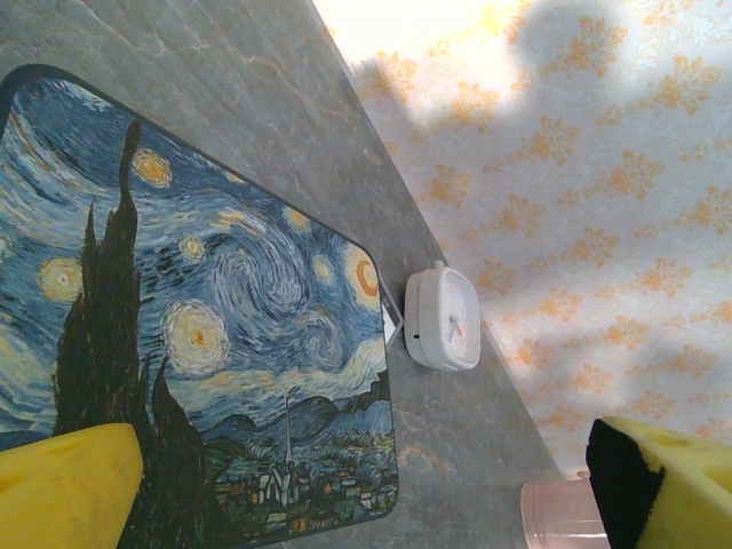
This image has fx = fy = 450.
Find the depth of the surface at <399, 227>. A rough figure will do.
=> ~48 cm
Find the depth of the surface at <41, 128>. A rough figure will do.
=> ~11 cm
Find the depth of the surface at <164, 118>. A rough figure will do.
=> ~25 cm
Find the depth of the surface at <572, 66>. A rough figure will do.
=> ~45 cm
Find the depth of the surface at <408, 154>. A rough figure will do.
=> ~54 cm
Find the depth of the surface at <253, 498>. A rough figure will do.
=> ~14 cm
